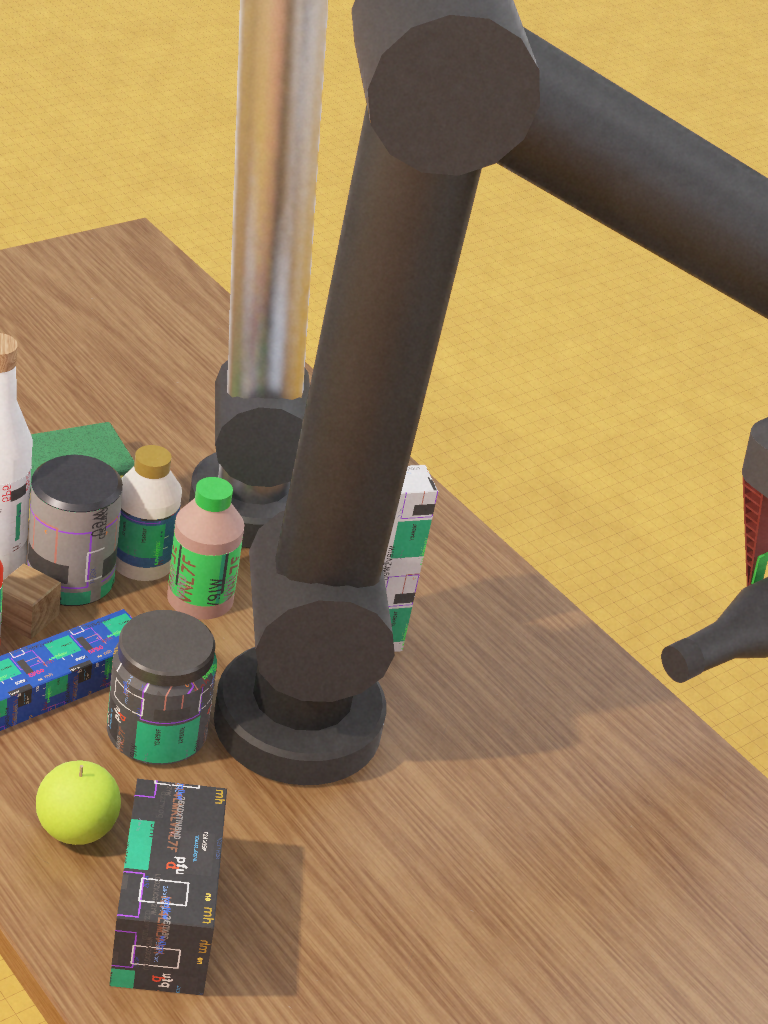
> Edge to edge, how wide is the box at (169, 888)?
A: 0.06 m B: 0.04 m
A
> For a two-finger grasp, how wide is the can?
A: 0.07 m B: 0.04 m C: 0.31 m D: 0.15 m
A
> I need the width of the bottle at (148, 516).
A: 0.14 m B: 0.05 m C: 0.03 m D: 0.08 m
B
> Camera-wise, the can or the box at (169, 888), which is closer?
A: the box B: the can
A
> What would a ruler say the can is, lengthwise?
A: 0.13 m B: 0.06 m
A
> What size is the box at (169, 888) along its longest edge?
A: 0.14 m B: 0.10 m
A
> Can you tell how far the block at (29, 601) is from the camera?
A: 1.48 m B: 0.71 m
A
